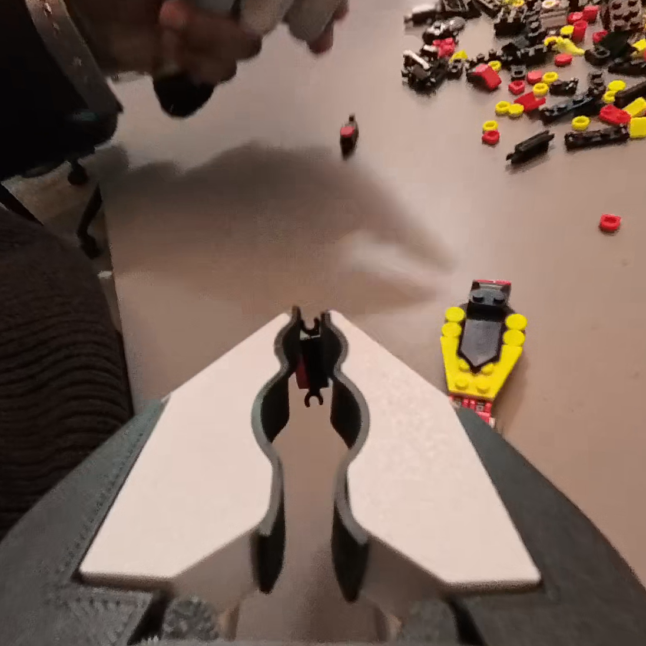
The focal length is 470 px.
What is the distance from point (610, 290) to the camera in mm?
206

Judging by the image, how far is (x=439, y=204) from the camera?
0.843 ft

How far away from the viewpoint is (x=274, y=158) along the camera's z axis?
0.313m

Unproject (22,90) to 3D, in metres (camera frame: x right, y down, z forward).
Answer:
(-0.171, -0.131, 0.277)

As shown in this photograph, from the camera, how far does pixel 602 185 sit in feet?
0.786

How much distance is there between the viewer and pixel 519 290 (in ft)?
0.711

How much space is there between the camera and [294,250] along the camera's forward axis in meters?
0.263

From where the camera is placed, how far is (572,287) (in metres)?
0.211

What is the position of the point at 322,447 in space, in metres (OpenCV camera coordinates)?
(0.000, 0.053, 0.195)

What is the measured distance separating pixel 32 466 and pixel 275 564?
0.147 m

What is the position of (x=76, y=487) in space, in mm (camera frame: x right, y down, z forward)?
(-40, 27, 74)

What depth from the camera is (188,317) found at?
0.828 feet

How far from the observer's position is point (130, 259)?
29.0 centimetres

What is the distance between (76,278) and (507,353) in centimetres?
21.4
